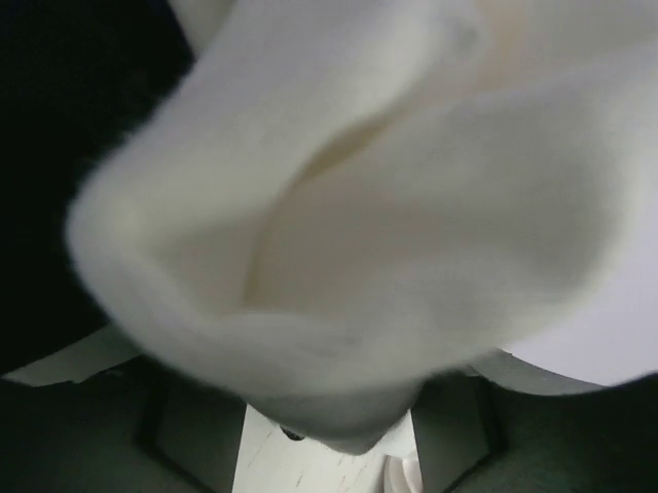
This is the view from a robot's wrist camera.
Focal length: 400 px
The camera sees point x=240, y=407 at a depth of 12 cm.
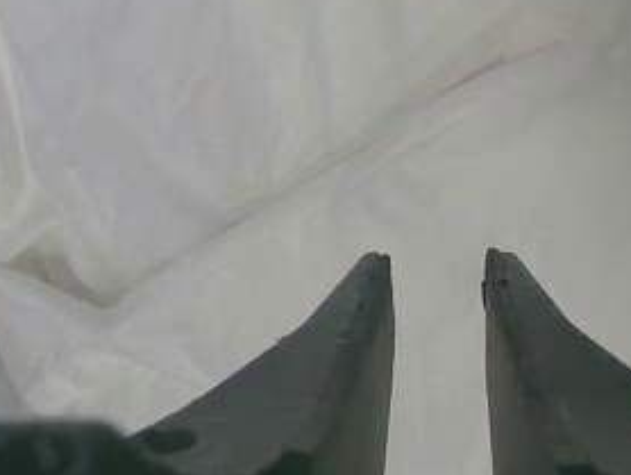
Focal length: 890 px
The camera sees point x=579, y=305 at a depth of 25 cm.
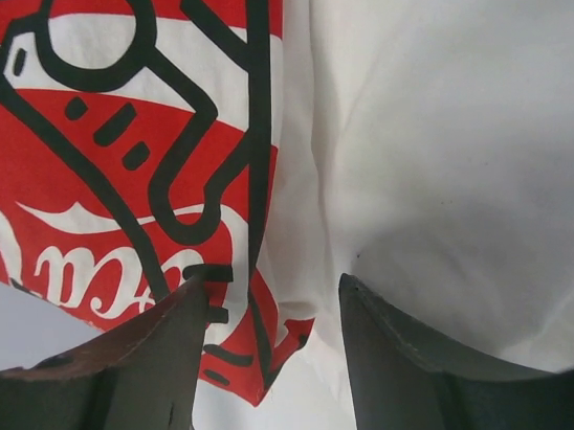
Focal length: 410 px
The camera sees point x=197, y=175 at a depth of 14 cm.
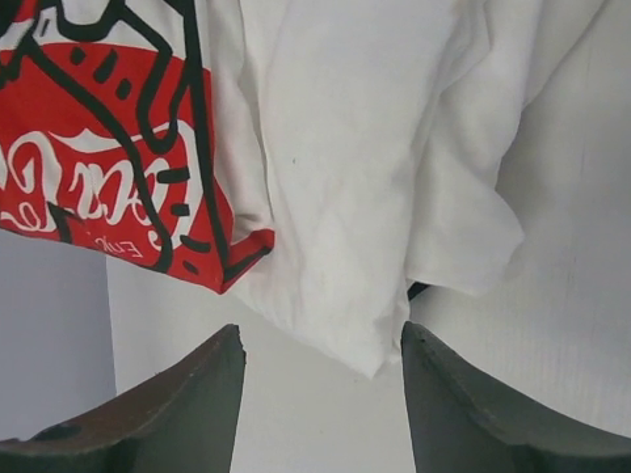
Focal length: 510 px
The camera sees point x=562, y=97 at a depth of 21 cm.
